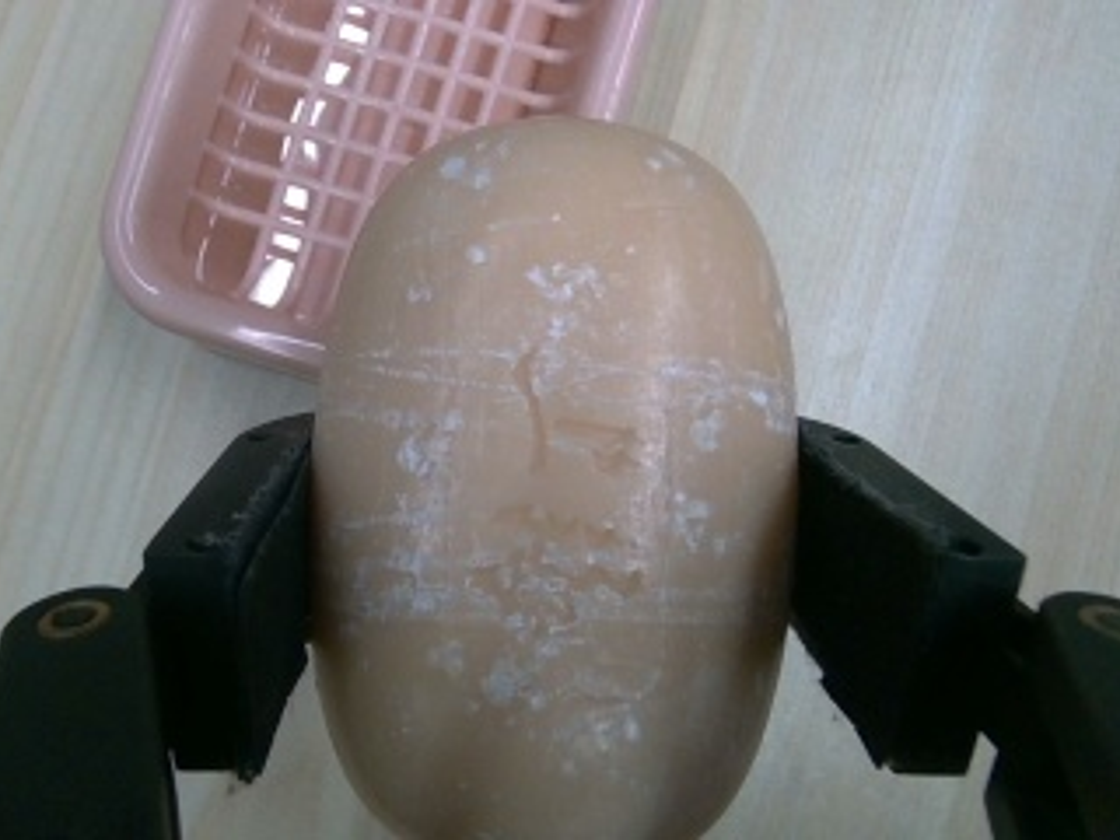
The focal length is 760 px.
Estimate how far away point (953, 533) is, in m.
0.07
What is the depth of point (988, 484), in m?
0.16
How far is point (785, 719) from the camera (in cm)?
16.1
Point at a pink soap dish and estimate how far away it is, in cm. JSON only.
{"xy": [302, 92], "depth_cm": 16.0}
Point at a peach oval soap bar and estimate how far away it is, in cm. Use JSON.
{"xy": [554, 442], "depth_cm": 7.3}
